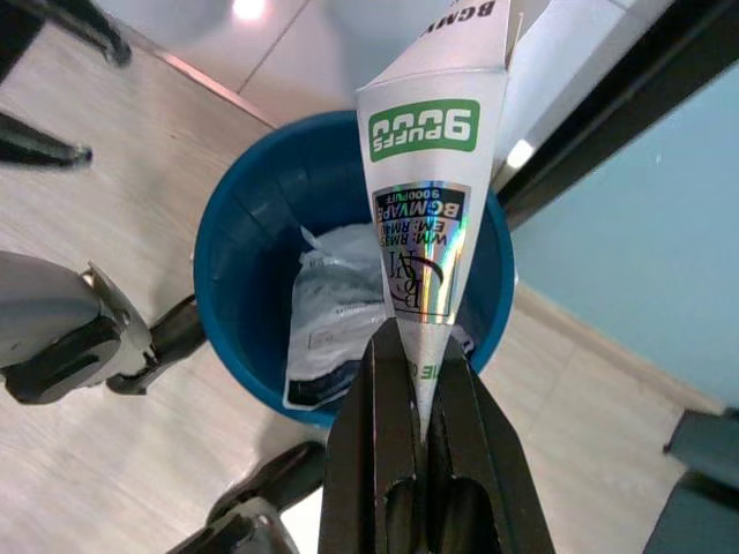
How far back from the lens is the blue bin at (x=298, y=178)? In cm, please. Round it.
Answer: 51 centimeters
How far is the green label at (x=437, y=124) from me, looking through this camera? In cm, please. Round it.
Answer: 7 centimeters
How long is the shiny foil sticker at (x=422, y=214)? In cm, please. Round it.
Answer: 2 centimeters
